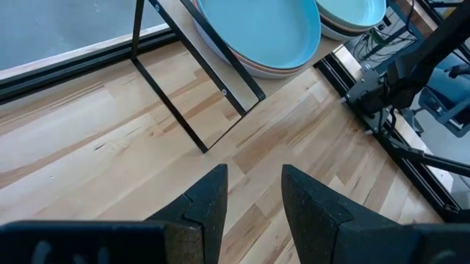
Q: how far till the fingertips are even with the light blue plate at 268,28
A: It's 246mm.
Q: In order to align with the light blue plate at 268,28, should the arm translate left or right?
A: For the light blue plate at 268,28, it's right.
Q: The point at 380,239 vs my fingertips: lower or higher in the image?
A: In the image, the point at 380,239 appears lower than the fingertips.
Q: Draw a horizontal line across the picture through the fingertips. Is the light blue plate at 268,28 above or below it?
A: In the picture, the light blue plate at 268,28 is above the fingertips.
